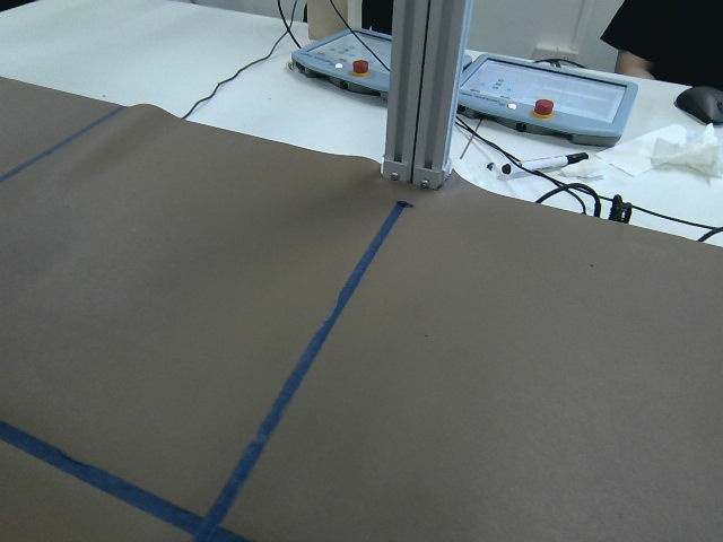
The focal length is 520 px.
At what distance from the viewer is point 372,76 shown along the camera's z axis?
933 millimetres

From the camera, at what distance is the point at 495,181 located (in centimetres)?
75.0

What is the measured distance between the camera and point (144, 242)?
0.47 m

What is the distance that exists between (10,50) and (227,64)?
461 millimetres

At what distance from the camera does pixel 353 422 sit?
1.124ft

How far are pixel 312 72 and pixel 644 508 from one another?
903 millimetres

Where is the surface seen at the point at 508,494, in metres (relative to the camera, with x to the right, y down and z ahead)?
(0.087, 0.133, 0.309)

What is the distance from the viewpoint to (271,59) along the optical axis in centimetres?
107.2

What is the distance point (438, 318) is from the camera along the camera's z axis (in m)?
0.41

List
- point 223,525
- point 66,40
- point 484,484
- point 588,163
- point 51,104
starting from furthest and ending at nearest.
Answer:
point 66,40 → point 588,163 → point 51,104 → point 484,484 → point 223,525

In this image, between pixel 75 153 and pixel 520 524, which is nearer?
pixel 520 524

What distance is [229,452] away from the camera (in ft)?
1.07

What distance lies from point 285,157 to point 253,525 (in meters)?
0.40

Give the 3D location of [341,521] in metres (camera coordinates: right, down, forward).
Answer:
(-0.012, 0.143, 0.295)

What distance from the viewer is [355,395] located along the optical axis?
1.176 ft

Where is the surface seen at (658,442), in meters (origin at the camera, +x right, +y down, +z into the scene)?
(0.191, 0.112, 0.337)

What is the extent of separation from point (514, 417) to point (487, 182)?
18.26 inches

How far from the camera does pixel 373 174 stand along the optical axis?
56.2 centimetres

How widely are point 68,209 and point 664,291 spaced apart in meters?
0.55

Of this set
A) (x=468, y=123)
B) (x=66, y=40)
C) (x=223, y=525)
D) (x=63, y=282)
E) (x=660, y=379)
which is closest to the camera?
(x=223, y=525)

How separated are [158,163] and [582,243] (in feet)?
1.47

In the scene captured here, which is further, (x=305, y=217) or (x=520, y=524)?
(x=305, y=217)

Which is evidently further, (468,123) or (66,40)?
(66,40)
